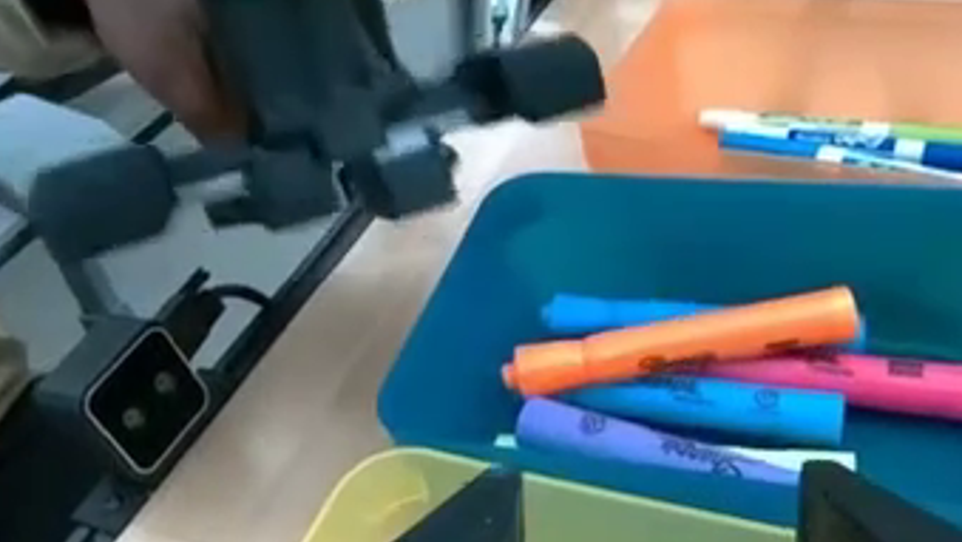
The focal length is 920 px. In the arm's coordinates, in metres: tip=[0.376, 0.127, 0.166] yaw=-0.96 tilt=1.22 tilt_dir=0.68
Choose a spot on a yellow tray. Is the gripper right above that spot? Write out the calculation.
Yellow tray: pixel (585, 537)
Going straight down, the gripper lands: below the image
Gap right in the image ≈ -0.025 m
Gap up in the image ≈ 0.081 m
Image right, in the arm's axes = (cos(yaw), sin(yaw)) = (cos(-0.96), sin(-0.96)) = (0.574, -0.819)
Image up, in the arm's axes = (-sin(yaw), cos(yaw)) = (0.819, 0.574)
Move = gap right * image right + gap up * image up = -0.025 * (0.574, -0.819) + 0.081 * (0.819, 0.574) = (0.052, 0.067) m
Target = tip + move = (0.376, 0.127) + (0.052, 0.067) = (0.428, 0.194) m
Length of the move = sqrt(0.052^2 + 0.067^2) = 0.085 m
Lined up (within 0.02 m)? 0.085 >= 0.02, so no
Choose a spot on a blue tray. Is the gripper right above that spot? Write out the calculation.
Blue tray: pixel (744, 367)
Going straight down, the gripper lands: below the image
Gap right in the image ≈ 0.027 m
Gap up in the image ≈ 0.159 m
Image right, in the arm's axes = (cos(yaw), sin(yaw)) = (cos(-0.96), sin(-0.96)) = (0.574, -0.819)
Image up, in the arm's axes = (-sin(yaw), cos(yaw)) = (0.819, 0.574)
Move = gap right * image right + gap up * image up = 0.027 * (0.574, -0.819) + 0.159 * (0.819, 0.574) = (0.146, 0.069) m
Target = tip + move = (0.376, 0.127) + (0.146, 0.069) = (0.522, 0.196) m
Length of the move = sqrt(0.146^2 + 0.069^2) = 0.161 m
Lined up (within 0.02 m)? 0.161 >= 0.02, so no
